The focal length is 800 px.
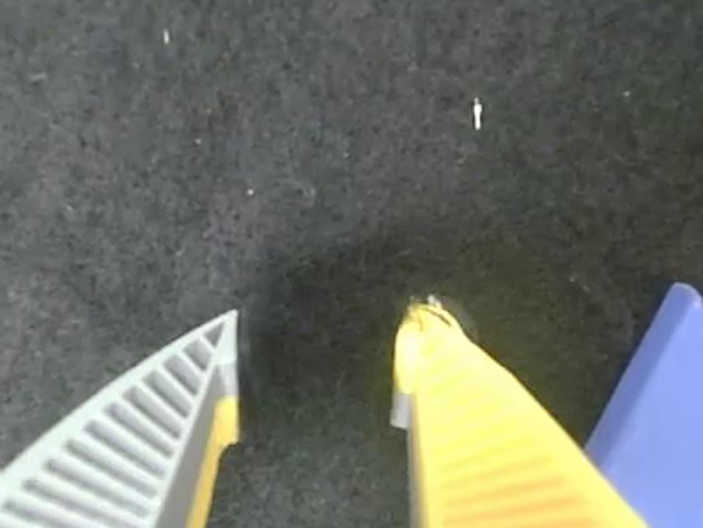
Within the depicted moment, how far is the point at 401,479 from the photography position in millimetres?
138

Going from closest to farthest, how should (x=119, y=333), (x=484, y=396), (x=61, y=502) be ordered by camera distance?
(x=61, y=502) < (x=484, y=396) < (x=119, y=333)

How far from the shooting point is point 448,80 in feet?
0.398

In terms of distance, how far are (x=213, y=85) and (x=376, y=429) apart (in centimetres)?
6.2

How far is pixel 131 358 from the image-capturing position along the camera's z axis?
0.424 feet

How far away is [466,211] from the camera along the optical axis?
127 mm

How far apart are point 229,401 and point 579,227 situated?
60mm

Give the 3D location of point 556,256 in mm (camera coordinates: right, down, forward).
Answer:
(32, -1, 130)

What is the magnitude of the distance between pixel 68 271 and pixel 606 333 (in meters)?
0.086

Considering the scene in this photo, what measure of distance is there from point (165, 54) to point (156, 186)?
0.020 meters

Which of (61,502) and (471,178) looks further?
(471,178)

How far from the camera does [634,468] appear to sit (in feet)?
0.445

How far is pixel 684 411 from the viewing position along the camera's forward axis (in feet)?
0.444

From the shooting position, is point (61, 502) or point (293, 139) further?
point (293, 139)

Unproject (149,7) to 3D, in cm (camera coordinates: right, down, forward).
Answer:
(-3.0, -3.8, 11.5)

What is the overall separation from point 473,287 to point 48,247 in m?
0.067

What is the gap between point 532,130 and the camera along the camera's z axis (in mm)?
124

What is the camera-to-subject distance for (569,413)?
13.7 centimetres

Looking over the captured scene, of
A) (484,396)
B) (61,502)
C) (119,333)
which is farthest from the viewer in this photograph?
(119,333)

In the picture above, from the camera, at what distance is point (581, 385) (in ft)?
0.446

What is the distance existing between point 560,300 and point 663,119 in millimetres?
32

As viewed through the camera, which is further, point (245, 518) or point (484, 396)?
point (245, 518)

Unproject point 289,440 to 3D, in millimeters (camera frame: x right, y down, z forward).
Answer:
(-10, 29, 135)
